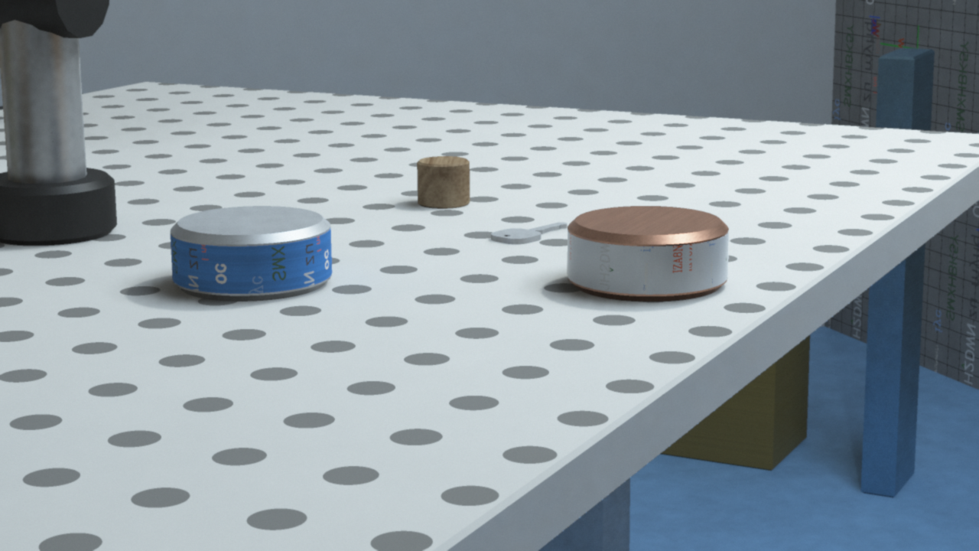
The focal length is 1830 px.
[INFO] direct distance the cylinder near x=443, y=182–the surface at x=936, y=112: 2.827 m
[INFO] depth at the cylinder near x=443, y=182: 1.174 m
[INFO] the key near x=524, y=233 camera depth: 1.086 m
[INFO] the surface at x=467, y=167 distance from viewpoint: 1.182 m
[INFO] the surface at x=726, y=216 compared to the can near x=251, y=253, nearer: The can near x=251, y=253
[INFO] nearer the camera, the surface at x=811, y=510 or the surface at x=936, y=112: The surface at x=811, y=510
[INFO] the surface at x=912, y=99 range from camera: 3.005 m
